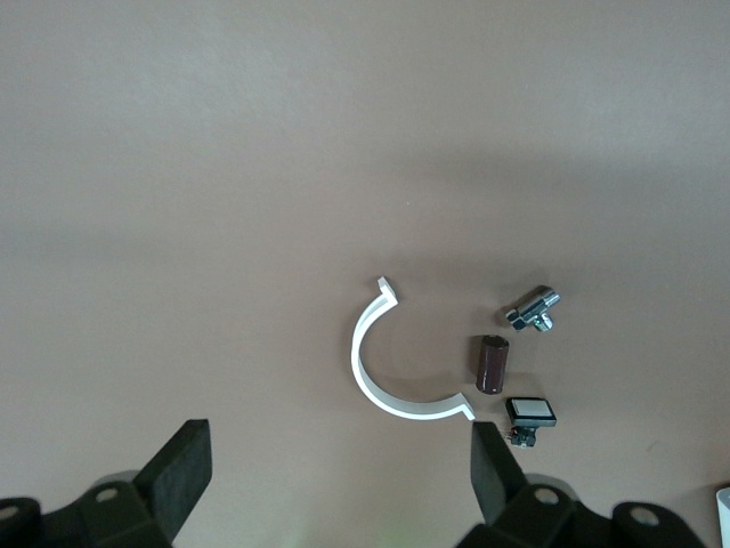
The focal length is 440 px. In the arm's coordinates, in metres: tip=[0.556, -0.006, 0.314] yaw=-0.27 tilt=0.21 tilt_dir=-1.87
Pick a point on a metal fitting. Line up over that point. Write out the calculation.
Metal fitting: pixel (528, 313)
Spot straight below the gripper: (360, 248)
Error right in the image ~ 0.180 m
Error up in the image ~ -0.072 m
Image right, in the arm's axes = (cos(yaw), sin(yaw)) = (cos(-0.27), sin(-0.27)) = (0.964, -0.267)
Image up, in the arm's axes = (-sin(yaw), cos(yaw)) = (0.267, 0.964)
Move = error right * image right + error up * image up = 0.180 * (0.964, -0.267) + (-0.072) * (0.267, 0.964) = (0.154, -0.117) m
Goal = tip + move = (0.556, -0.006) + (0.154, -0.117) = (0.710, -0.123) m
Length of the move = sqrt(0.154**2 + (-0.117)**2) = 0.193 m
Lined up to begin with (within 0.02 m)? 0.193 >= 0.02, so no
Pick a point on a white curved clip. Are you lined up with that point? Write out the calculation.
White curved clip: pixel (452, 405)
Spot straight below the gripper: (360, 248)
Error right in the image ~ 0.104 m
Error up in the image ~ -0.191 m
Image right, in the arm's axes = (cos(yaw), sin(yaw)) = (cos(-0.27), sin(-0.27)) = (0.964, -0.267)
Image up, in the arm's axes = (-sin(yaw), cos(yaw)) = (0.267, 0.964)
Move = error right * image right + error up * image up = 0.104 * (0.964, -0.267) + (-0.191) * (0.267, 0.964) = (0.049, -0.212) m
Goal = tip + move = (0.556, -0.006) + (0.049, -0.212) = (0.605, -0.218) m
Length of the move = sqrt(0.049**2 + (-0.212)**2) = 0.218 m
Lined up (within 0.02 m)? 0.218 >= 0.02, so no
